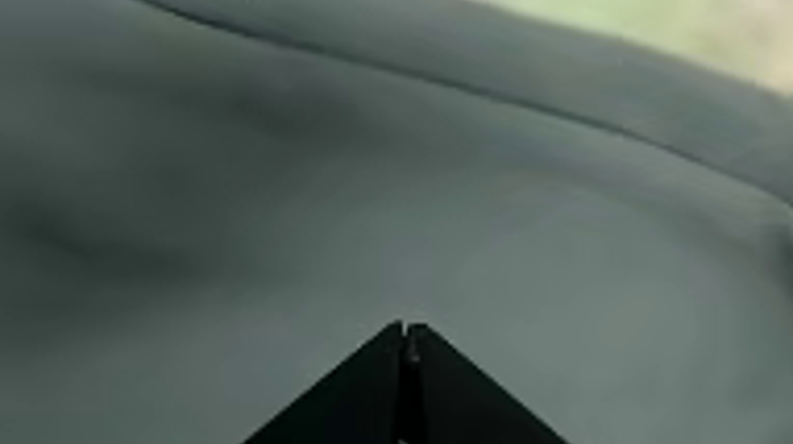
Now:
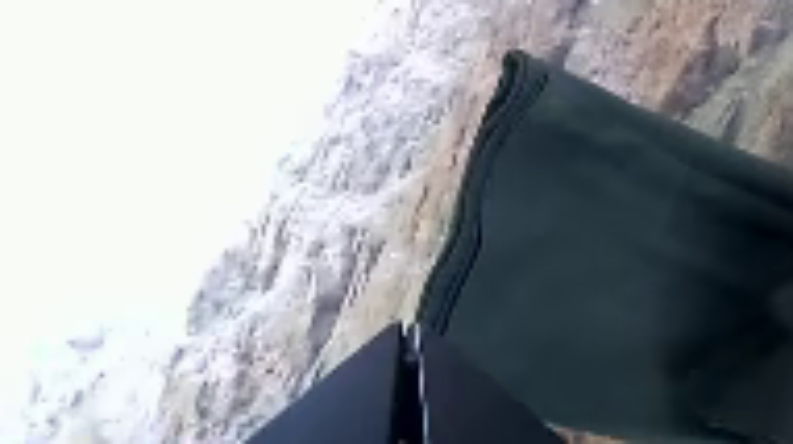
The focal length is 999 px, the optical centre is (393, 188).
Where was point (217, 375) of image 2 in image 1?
out of view
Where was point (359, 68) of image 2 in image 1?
out of view
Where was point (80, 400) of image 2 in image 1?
out of view
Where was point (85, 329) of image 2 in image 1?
out of view
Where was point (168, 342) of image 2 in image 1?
out of view
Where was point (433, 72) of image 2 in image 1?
out of view
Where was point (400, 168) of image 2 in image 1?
out of view
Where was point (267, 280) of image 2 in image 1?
out of view
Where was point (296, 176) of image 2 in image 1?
out of view
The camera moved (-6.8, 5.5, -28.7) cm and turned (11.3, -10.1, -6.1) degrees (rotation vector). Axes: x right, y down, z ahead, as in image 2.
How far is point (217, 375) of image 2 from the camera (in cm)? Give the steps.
In image 1: out of view, so can't triangulate
Estimated depth ~ 46.6 cm
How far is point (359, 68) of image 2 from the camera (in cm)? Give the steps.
In image 1: out of view, so can't triangulate
Estimated depth ~ 47.0 cm
